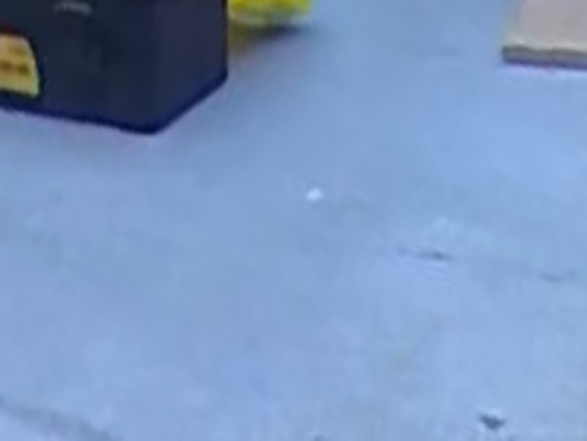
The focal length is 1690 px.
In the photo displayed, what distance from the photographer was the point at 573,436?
4.308ft

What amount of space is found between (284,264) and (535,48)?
0.43 m

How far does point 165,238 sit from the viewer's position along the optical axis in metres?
1.62

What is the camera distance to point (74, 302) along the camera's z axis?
5.146 ft

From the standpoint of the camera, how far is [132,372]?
4.777ft

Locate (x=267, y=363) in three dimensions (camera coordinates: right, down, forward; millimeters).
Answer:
(-22, 122, 1442)

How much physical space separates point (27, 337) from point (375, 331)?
320 millimetres

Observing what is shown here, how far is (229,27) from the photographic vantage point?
70.65 inches

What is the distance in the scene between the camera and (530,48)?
182.3cm

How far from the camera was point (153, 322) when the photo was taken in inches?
60.47

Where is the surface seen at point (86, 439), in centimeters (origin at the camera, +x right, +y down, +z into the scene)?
(-16.5, 17.5, 136.3)

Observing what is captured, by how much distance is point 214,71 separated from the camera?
5.860 feet

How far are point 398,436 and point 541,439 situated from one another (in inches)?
4.44

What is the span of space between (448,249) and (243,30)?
0.38 meters

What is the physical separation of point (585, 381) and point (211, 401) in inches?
12.17

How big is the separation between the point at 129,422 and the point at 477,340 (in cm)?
31.4

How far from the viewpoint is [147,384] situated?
1443mm

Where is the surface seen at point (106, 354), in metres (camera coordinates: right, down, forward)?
(-0.162, 0.117, 1.483)
